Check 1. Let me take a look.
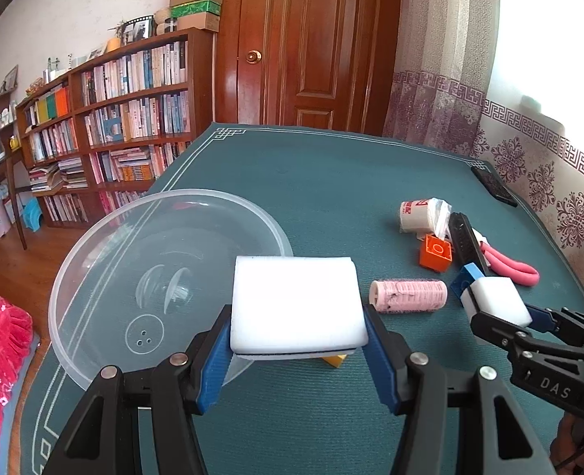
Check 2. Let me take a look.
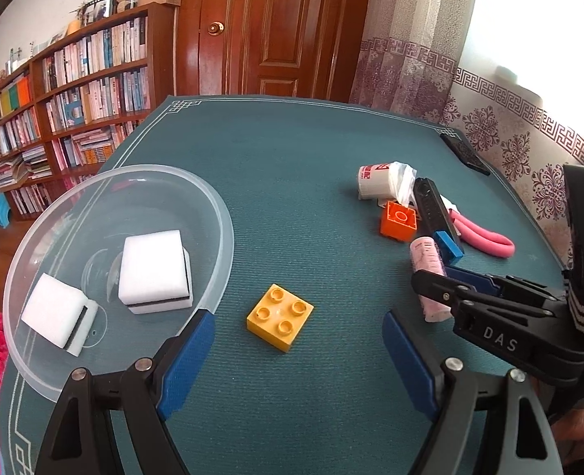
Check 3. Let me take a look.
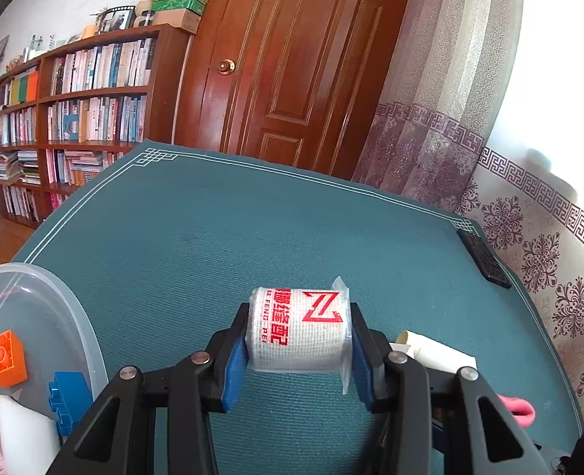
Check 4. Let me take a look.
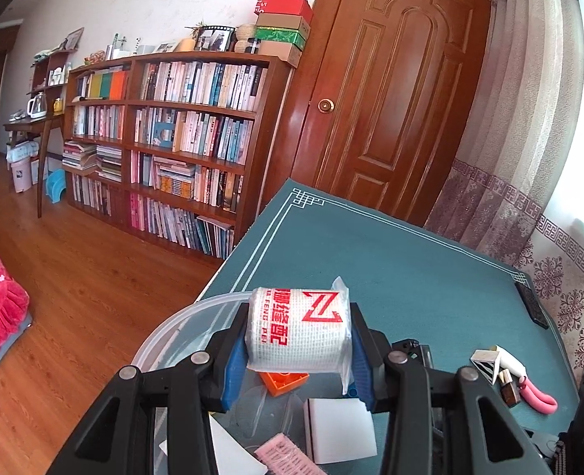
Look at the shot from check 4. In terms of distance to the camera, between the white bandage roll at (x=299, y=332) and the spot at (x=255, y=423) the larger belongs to the spot at (x=255, y=423).
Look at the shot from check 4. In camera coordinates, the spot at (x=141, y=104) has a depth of 1.004 meters.
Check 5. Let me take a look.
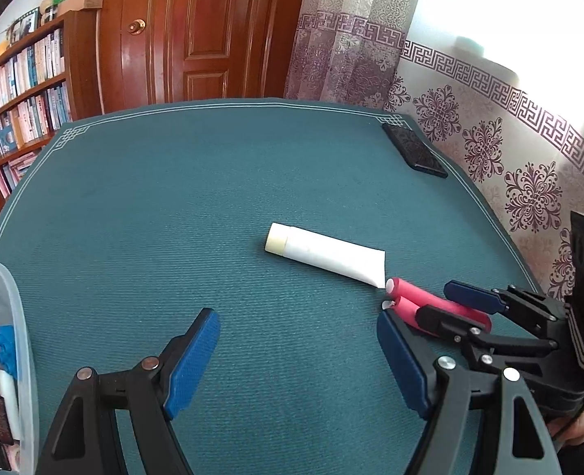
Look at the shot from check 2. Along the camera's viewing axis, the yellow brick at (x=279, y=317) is 0.148 meters out.
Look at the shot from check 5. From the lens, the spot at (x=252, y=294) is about 0.175 meters away.
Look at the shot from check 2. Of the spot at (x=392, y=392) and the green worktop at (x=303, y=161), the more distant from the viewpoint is the green worktop at (x=303, y=161).
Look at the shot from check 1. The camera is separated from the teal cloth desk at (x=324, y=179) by 0.371 meters.
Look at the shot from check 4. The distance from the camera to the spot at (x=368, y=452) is 0.126 meters.
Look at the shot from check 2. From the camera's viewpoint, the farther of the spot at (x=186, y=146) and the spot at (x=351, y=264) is the spot at (x=186, y=146).
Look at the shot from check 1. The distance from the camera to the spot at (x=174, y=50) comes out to 0.800 meters.
